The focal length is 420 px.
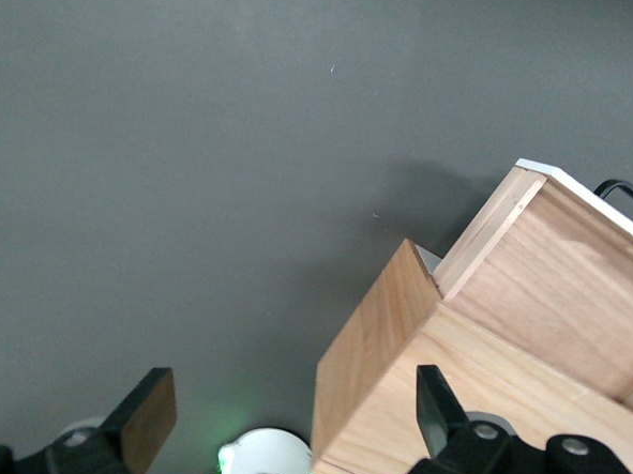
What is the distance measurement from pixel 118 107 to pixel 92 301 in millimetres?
313

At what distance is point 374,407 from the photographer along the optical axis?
448 mm

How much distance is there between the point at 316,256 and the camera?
623 mm

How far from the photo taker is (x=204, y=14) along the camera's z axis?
52.3cm

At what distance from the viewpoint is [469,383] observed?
429 millimetres

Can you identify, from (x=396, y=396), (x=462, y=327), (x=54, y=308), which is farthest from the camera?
(x=54, y=308)

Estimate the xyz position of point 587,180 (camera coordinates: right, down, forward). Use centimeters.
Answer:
(37.4, -7.8, 56.1)

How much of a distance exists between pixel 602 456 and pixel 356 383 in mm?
419

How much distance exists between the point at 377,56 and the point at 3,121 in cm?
52.4

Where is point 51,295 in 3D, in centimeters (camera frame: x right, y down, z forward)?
(-42.8, 9.5, 67.3)

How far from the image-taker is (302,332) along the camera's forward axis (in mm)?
668

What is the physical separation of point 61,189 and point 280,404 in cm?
48.9

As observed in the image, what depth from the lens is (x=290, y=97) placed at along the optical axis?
21.68 inches

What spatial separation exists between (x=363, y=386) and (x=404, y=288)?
12.8 cm

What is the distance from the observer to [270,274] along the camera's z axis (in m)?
0.64

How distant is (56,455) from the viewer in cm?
10.0

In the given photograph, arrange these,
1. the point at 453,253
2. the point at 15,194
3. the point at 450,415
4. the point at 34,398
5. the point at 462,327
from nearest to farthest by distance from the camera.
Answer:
the point at 450,415
the point at 462,327
the point at 453,253
the point at 15,194
the point at 34,398

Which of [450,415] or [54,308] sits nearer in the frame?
[450,415]

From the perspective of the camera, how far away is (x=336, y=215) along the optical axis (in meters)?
0.60

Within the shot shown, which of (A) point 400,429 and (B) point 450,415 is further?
(A) point 400,429

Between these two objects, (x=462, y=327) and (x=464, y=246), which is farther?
(x=464, y=246)

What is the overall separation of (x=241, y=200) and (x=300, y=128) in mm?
133

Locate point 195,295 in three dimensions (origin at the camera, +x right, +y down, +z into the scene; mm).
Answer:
(-191, 93, 658)
